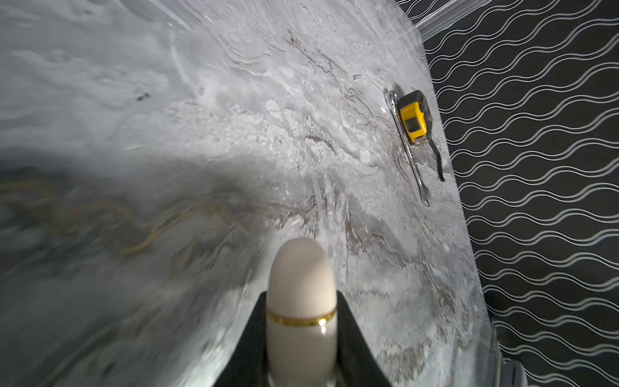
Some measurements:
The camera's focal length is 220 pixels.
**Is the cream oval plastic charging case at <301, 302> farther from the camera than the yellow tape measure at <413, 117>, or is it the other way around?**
yellow tape measure

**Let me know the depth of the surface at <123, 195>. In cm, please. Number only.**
9.0

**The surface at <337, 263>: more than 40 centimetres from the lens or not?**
Nope.

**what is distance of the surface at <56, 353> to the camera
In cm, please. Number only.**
7.1

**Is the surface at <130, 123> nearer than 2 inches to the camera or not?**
Nope.

